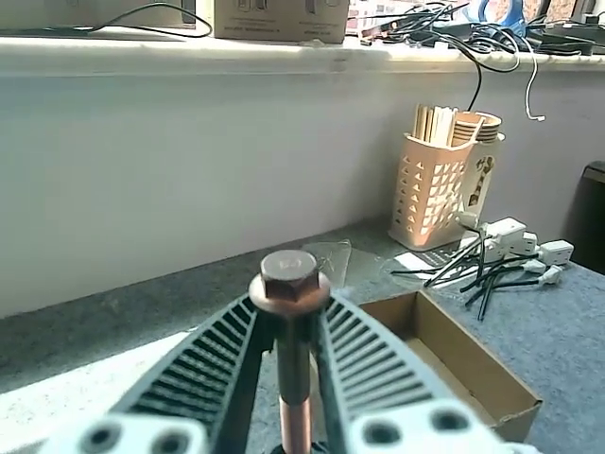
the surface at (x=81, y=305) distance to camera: 48 centimeters
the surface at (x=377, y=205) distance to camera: 73 centimeters
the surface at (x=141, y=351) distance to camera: 42 centimeters
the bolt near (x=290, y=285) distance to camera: 11 centimeters
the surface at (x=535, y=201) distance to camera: 105 centimeters
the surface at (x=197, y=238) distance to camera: 55 centimeters
